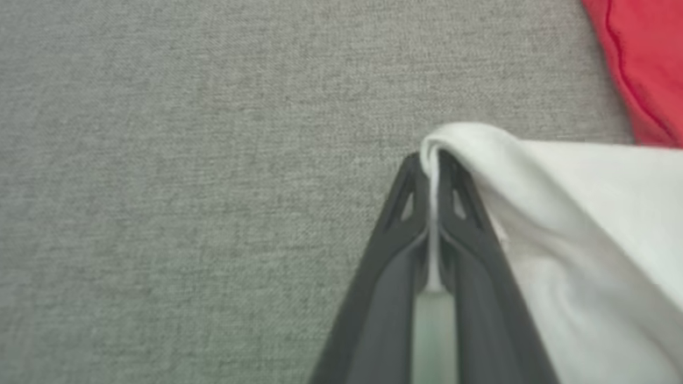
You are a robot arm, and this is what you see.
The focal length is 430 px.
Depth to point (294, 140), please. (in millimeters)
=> 127 mm
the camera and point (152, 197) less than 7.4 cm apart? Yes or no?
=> no
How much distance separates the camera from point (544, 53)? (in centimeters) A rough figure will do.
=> 12 cm
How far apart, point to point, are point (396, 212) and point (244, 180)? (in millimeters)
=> 52 mm
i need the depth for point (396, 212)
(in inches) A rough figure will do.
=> 4 in
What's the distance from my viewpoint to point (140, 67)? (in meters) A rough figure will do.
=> 0.15 m
